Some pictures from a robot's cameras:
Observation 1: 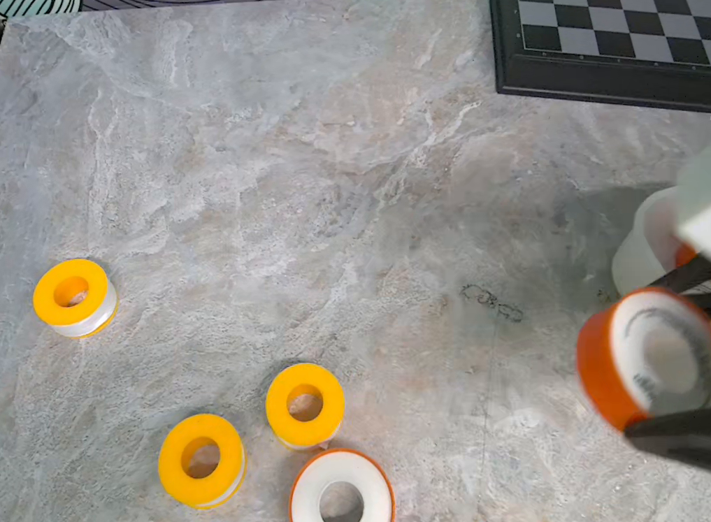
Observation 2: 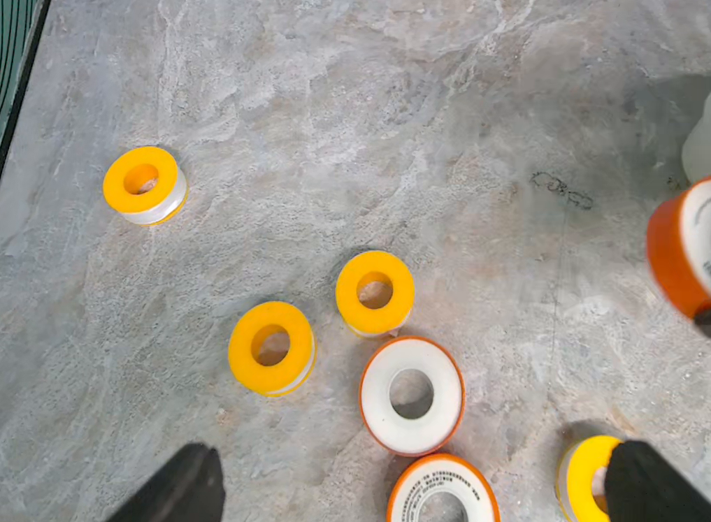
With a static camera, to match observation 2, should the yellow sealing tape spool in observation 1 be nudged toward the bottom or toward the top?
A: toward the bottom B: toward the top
B: toward the top
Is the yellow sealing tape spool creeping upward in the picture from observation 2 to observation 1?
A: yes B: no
B: no
